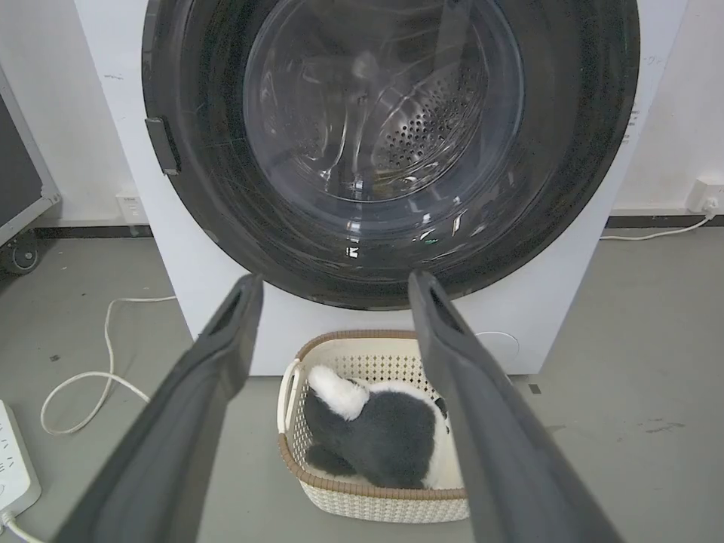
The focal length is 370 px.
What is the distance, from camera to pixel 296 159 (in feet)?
1.518

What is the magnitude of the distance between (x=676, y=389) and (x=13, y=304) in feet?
4.935

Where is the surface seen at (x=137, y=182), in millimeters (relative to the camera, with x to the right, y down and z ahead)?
(-276, -109, 435)

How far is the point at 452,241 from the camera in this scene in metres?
0.458

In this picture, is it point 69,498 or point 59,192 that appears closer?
point 69,498

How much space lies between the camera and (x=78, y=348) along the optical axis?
770 mm

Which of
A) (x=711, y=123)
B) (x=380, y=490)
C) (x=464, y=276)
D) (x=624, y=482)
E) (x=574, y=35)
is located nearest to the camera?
(x=574, y=35)

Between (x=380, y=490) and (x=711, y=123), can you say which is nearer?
(x=380, y=490)

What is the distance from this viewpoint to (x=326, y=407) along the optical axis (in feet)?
1.730

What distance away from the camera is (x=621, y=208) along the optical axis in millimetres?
1069

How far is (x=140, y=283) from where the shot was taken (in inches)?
37.20

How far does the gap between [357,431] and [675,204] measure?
3.770ft

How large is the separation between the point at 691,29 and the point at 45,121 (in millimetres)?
1606

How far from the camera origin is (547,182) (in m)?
0.405

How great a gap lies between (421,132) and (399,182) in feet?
0.227

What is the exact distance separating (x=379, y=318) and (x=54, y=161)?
3.495ft

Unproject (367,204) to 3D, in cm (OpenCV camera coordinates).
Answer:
(0.7, -9.1, 50.5)

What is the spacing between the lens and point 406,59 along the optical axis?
0.404 meters

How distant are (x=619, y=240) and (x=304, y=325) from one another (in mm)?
976

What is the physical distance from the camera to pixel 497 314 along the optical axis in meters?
0.579

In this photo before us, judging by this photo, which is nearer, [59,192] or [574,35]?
[574,35]

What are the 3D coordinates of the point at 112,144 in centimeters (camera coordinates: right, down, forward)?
(-68.5, -34.9, 95.8)

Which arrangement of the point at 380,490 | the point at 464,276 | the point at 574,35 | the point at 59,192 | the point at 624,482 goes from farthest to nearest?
the point at 59,192 > the point at 624,482 > the point at 464,276 > the point at 380,490 > the point at 574,35
